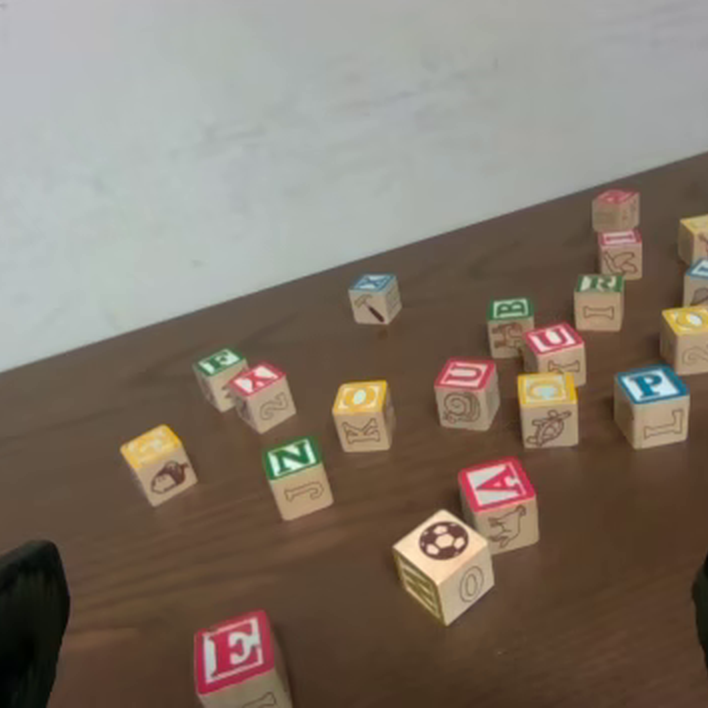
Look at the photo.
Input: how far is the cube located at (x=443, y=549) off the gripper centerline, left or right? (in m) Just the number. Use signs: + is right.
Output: 0.029
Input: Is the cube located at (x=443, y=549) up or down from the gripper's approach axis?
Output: down
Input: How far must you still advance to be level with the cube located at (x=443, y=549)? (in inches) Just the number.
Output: 5.5
